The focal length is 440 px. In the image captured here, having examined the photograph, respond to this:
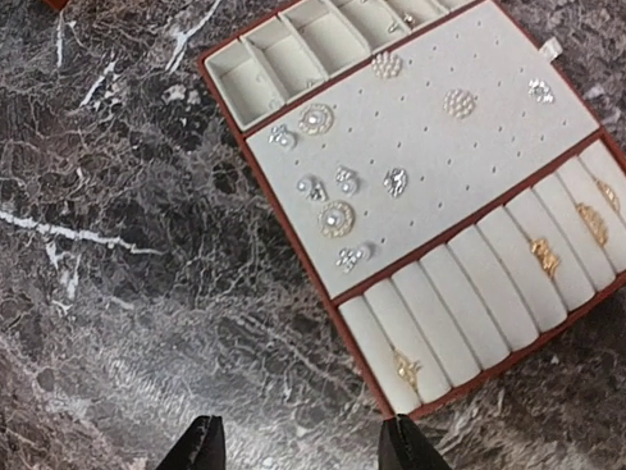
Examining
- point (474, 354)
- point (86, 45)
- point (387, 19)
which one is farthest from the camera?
point (86, 45)

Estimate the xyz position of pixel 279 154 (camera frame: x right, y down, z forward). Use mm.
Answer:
(-15, -38, 202)

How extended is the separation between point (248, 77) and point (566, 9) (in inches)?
7.57

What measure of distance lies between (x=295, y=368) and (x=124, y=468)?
122 mm

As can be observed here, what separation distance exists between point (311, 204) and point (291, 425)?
0.107 m

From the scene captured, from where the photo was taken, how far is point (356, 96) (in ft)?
0.653

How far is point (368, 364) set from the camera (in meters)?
0.179

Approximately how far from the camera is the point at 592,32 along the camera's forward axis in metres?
0.201

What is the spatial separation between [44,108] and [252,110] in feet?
0.606

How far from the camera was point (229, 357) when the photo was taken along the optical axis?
0.213 m

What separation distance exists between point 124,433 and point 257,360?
9.5 centimetres

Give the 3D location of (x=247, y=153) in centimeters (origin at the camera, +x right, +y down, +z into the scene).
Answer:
(-3.1, -3.9, 20.5)

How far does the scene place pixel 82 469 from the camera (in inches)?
8.62

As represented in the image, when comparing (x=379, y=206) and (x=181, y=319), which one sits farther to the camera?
(x=181, y=319)

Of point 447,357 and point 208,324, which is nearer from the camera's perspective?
point 447,357

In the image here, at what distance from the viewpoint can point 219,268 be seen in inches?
8.79

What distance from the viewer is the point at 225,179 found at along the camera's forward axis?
232 mm

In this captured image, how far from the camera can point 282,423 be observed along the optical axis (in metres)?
0.202

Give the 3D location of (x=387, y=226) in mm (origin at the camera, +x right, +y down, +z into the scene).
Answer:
(32, -4, 185)

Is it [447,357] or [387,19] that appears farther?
[387,19]

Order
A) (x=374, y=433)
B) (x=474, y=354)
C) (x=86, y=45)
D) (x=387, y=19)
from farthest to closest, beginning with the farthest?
1. (x=86, y=45)
2. (x=387, y=19)
3. (x=374, y=433)
4. (x=474, y=354)

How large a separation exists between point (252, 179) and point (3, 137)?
228mm

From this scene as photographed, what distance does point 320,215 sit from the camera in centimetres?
19.1
